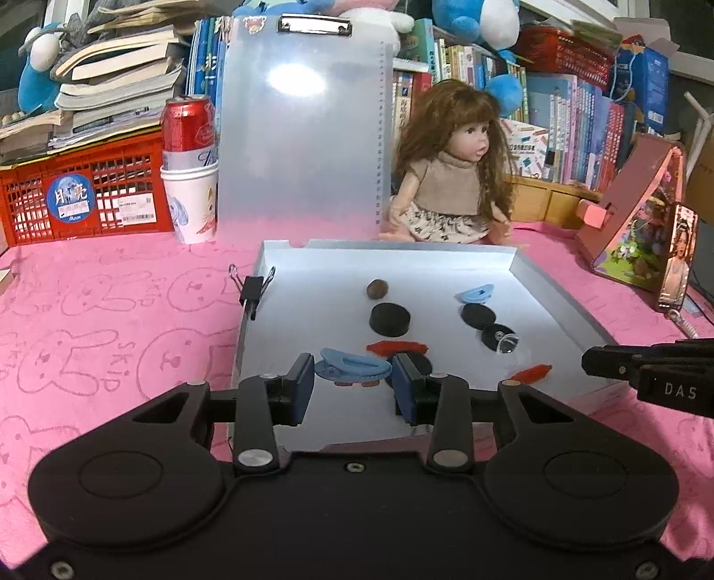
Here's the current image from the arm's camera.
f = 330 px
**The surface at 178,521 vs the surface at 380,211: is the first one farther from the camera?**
No

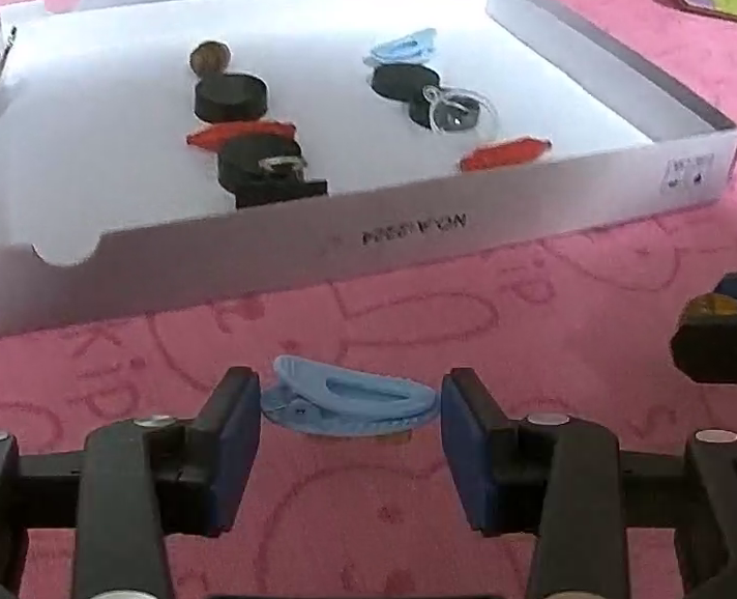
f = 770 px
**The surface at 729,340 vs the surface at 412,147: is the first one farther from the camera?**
No

